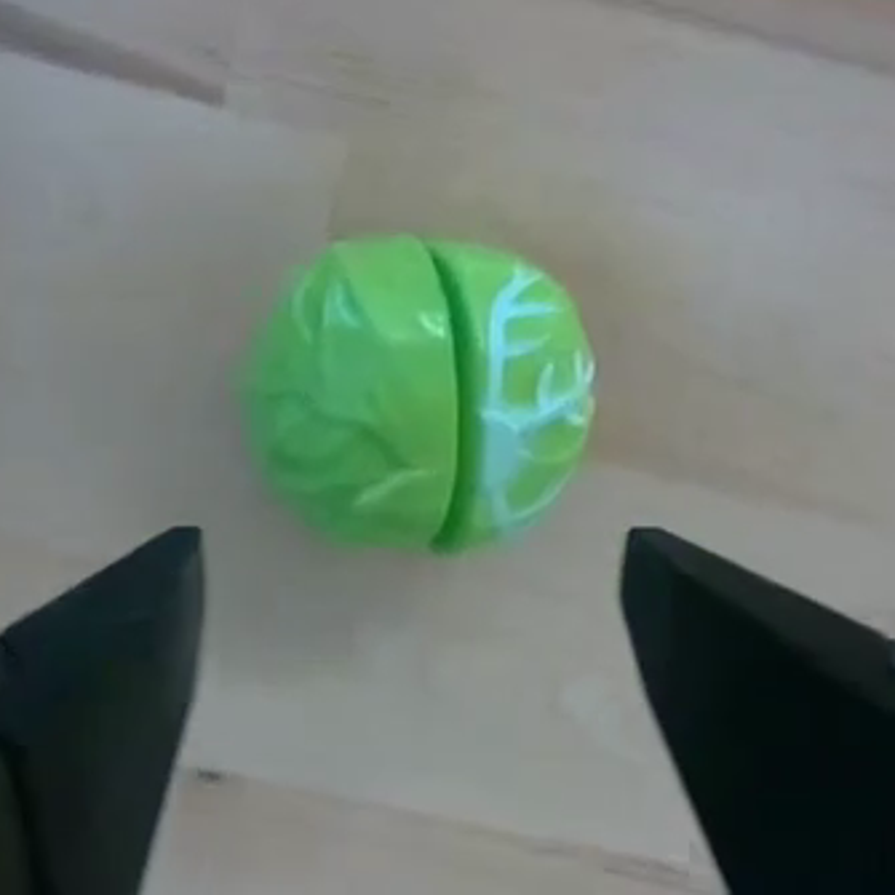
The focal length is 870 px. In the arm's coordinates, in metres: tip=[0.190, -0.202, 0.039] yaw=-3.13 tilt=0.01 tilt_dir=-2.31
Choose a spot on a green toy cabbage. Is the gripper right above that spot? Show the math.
Green toy cabbage: at (423, 394)
Going straight down, the gripper lands at: (423, 514)
Offset right in the picture ≈ 0.000 m
Offset up in the picture ≈ 0.018 m
Picture right, in the arm's axes = (cos(yaw), sin(yaw)) = (cos(-3.13), sin(-3.13)) = (-1.000, -0.012)
Picture up, in the arm's axes = (-sin(yaw), cos(yaw)) = (0.012, -1.000)
Move = offset right * picture right + offset up * picture up = 0.000 * (-1.000, -0.012) + 0.018 * (0.012, -1.000) = (0.000, -0.018) m
New position = tip + move = (0.190, -0.202) + (0.000, -0.018) = (0.190, -0.220) m
Distance to move = sqrt(0.000^2 + (-0.018)^2) = 0.018 m
Lined up (within 0.02 m)? 0.018 < 0.02, so yes
